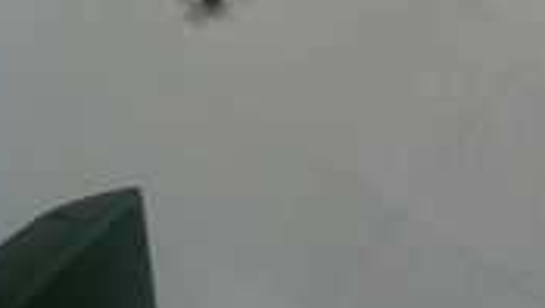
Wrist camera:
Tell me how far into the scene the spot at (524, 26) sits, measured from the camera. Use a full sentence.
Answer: The estimated depth of the spot at (524, 26) from the camera is 246 millimetres.
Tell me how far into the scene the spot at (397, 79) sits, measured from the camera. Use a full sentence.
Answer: The estimated depth of the spot at (397, 79) from the camera is 250 millimetres.
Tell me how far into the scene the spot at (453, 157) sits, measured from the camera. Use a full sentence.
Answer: The estimated depth of the spot at (453, 157) from the camera is 224 millimetres.
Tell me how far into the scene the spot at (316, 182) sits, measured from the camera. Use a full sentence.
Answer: The estimated depth of the spot at (316, 182) from the camera is 237 millimetres.
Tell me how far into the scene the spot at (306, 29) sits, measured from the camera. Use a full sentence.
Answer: The estimated depth of the spot at (306, 29) from the camera is 278 millimetres.
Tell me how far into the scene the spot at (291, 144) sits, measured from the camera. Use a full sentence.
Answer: The estimated depth of the spot at (291, 144) from the camera is 248 millimetres.
